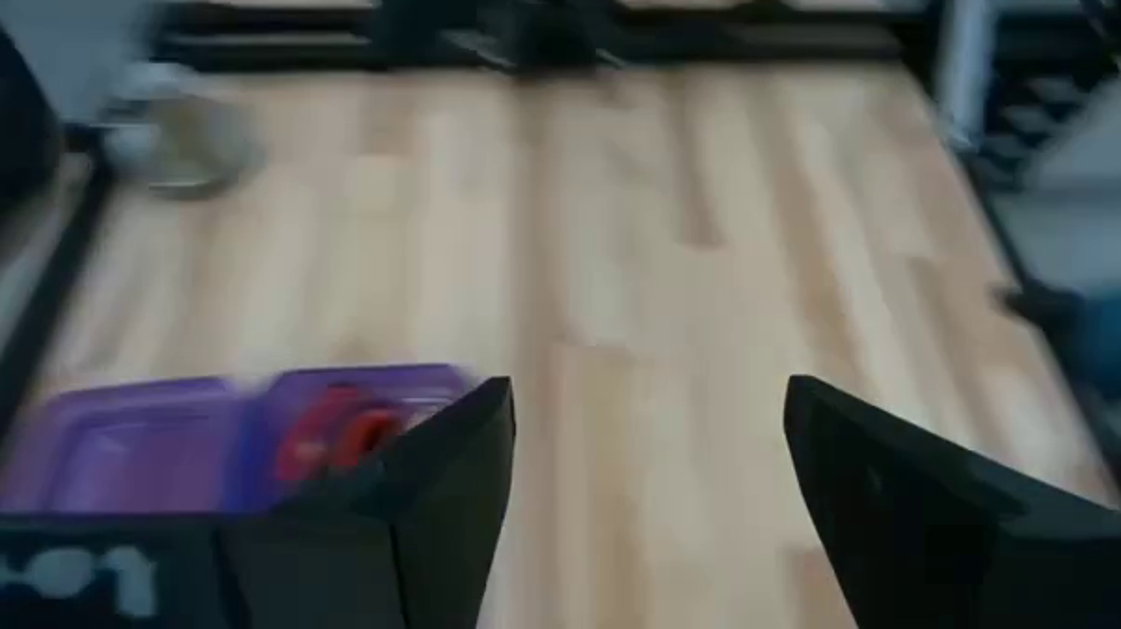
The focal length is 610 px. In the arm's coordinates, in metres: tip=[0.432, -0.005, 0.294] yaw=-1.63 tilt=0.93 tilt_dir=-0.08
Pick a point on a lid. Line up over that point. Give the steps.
Lid: at (125, 449)
Where the gripper would land: (602, 603)
Gap right in the picture ≈ -0.308 m
Gap up in the picture ≈ 0.085 m
Picture right, in the arm's axes = (cos(yaw), sin(yaw)) = (cos(-1.63), sin(-1.63)) = (-0.059, -0.998)
Picture up, in the arm's axes = (-sin(yaw), cos(yaw)) = (0.998, -0.059)
Move = gap right · picture right + gap up · picture up = -0.308 · (-0.059, -0.998) + 0.085 · (0.998, -0.059) = (0.103, 0.302) m
Target = tip + move = (0.432, -0.005) + (0.103, 0.302) = (0.535, 0.297) m
Distance to move = √(0.103² + 0.302²) = 0.319 m
Lined up already (within 0.02 m)? 0.319 ≥ 0.02, so no
